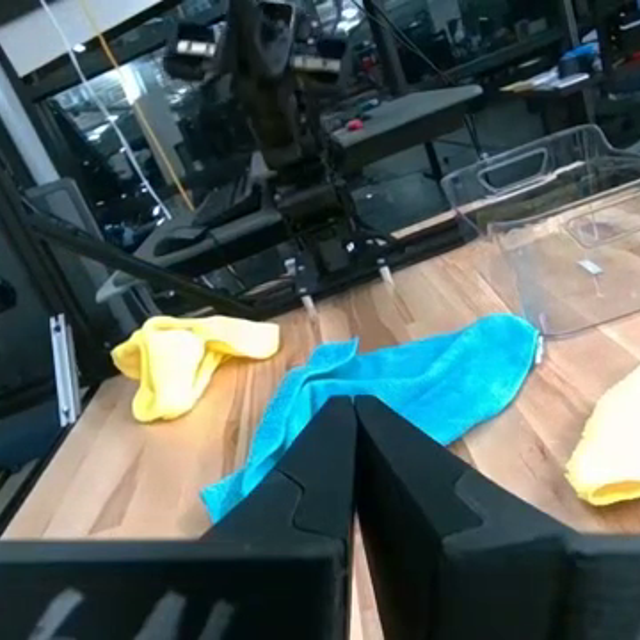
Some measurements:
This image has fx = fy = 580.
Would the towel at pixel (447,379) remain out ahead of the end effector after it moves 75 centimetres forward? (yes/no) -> No
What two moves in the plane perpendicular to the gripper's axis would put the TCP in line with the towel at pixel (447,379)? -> Right: 99 millimetres / down: 141 millimetres
